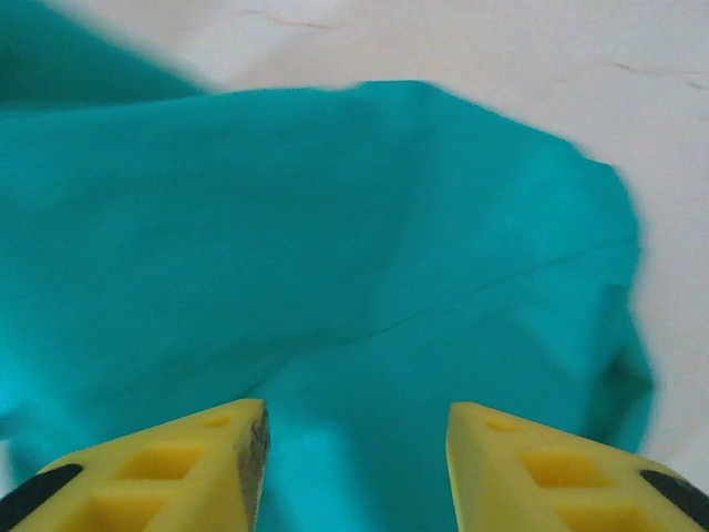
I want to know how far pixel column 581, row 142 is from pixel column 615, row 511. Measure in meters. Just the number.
0.242
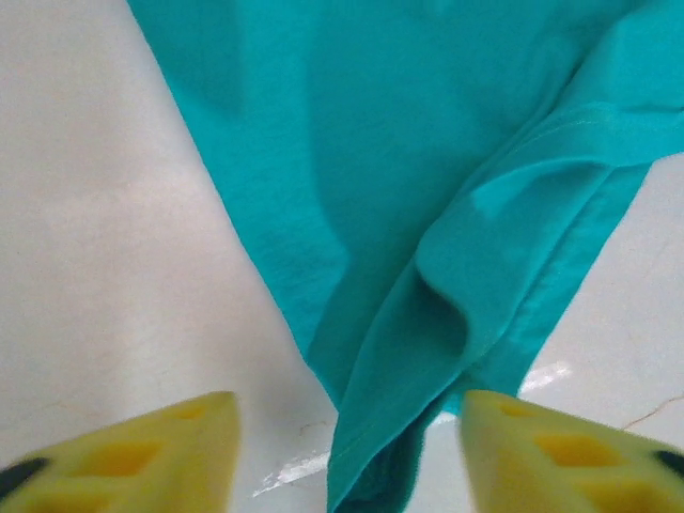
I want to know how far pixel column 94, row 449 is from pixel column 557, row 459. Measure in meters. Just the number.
0.078
